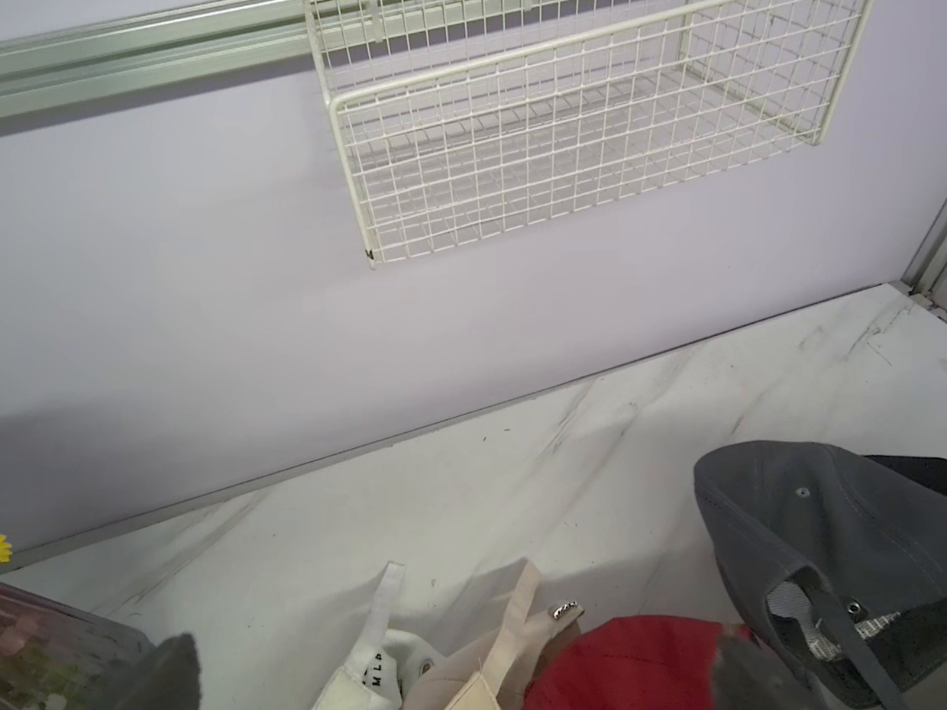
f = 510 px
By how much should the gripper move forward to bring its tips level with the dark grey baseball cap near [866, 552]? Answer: 0.208 m
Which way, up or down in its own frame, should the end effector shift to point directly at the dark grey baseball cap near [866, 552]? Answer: down
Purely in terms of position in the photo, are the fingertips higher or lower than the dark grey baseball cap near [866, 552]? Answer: lower
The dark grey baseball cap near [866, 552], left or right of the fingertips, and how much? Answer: right: 0.287 m
